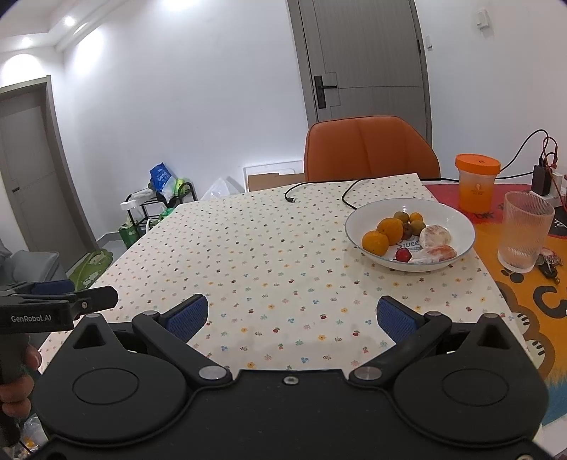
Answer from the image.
Q: Can you tell me whether the spot at (304, 343) or the spot at (391, 323) is closer to the camera? Tell me briefly.
A: Should be the spot at (391, 323).
Q: Give me the range from the camera to the spot at (424, 59). Give it in meters. Roughly is fine. Tell me briefly.
A: Approximately 1.4 meters.
Q: Give the 3D distance separating the spot at (304, 343) and the spot at (391, 323). Give it in meters. Roughly is fine. Tell me briefly.
A: That's roughly 0.2 meters.
